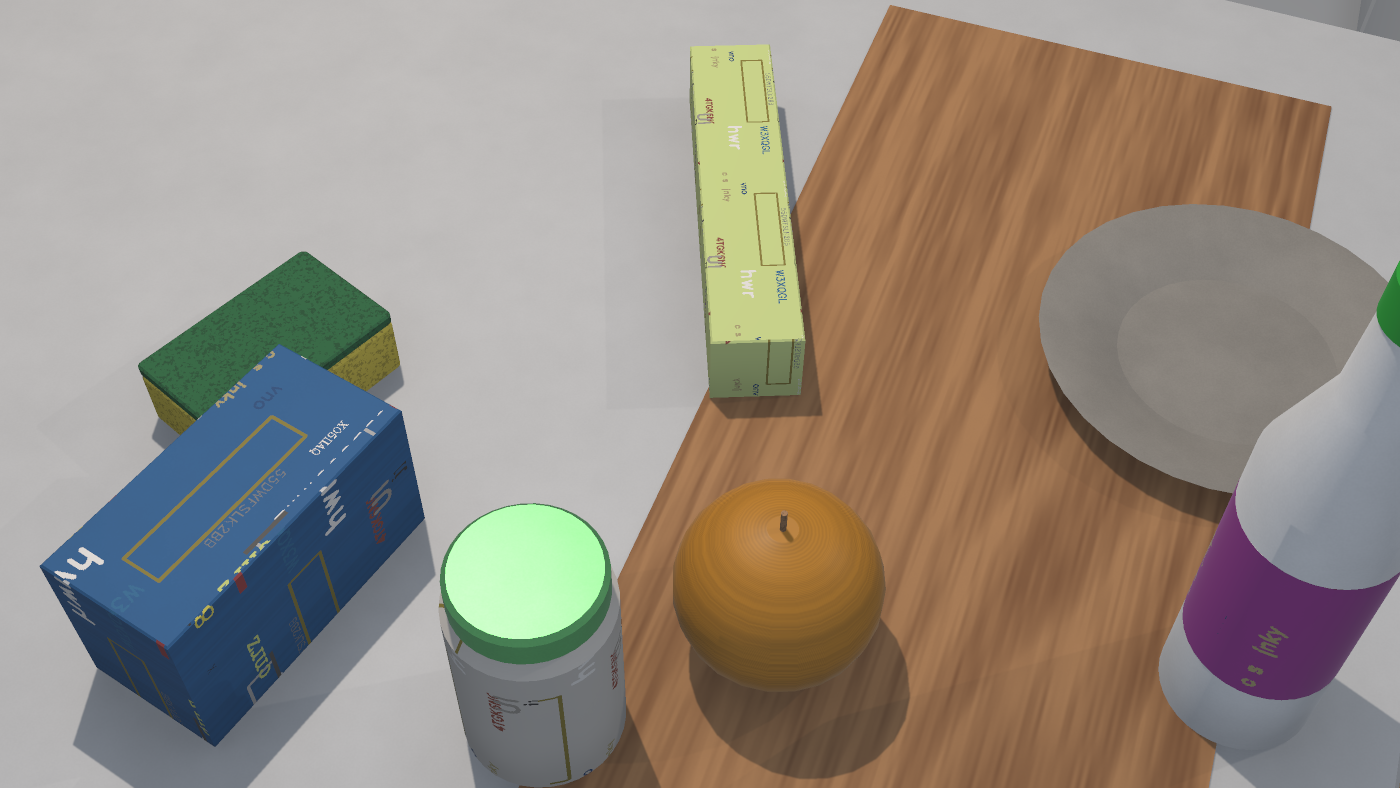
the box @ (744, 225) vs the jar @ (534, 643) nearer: jar
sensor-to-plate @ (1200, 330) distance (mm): 751
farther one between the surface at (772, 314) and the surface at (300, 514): surface at (772, 314)
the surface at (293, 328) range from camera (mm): 705
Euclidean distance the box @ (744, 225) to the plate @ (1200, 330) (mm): 219
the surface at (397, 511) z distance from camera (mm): 661
